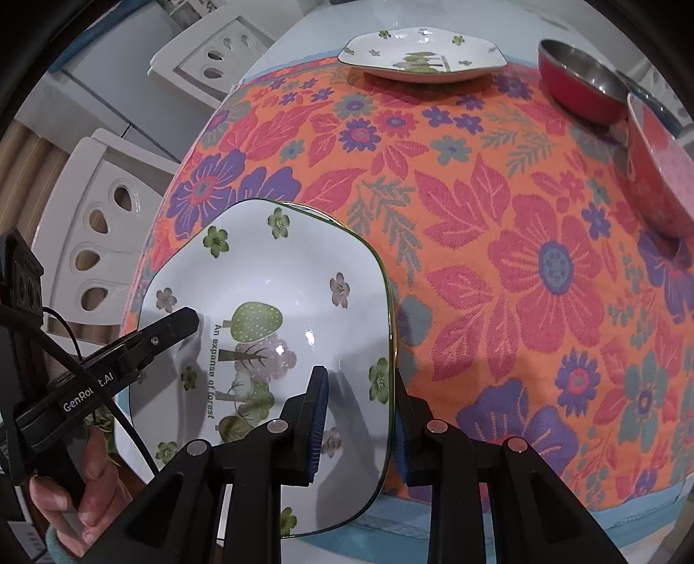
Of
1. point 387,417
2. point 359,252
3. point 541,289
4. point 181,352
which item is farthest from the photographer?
point 181,352

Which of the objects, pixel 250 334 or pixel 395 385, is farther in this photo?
pixel 250 334

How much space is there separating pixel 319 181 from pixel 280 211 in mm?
84

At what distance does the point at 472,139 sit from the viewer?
174mm

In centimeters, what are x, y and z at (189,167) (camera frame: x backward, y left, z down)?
(-26.9, 20.8, -18.3)

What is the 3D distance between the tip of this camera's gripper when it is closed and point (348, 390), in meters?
0.009

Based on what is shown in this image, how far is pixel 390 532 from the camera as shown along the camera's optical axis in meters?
0.135

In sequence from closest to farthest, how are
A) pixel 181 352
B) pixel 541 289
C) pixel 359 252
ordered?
pixel 359 252, pixel 541 289, pixel 181 352

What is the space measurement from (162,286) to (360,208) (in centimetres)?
15.7

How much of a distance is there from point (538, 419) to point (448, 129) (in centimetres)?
23.2

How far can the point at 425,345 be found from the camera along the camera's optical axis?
0.511 ft

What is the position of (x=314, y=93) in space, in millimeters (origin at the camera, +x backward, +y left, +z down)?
(-239, 41, -252)

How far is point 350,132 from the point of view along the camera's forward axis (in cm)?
20.7

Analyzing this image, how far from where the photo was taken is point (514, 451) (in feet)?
0.202

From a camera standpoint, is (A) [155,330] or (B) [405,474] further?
(A) [155,330]

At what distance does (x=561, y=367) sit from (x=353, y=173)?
0.681 ft

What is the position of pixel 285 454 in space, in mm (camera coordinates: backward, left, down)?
(-72, 20, 45)

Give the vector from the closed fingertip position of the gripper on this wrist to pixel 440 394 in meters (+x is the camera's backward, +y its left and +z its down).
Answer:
(-0.017, -0.053, 0.014)

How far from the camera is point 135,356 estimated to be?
0.347 feet

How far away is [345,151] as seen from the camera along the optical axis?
8.01 inches

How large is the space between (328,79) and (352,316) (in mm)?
311

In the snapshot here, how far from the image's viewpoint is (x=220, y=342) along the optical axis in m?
0.163

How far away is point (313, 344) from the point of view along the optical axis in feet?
0.469

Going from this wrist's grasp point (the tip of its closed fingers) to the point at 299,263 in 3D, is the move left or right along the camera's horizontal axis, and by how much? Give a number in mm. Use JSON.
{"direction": "left", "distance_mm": 28}

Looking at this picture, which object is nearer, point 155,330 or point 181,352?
point 155,330

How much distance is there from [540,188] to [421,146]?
0.334ft

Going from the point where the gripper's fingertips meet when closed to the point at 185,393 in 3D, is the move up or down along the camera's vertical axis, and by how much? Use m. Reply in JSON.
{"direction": "down", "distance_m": 0.024}
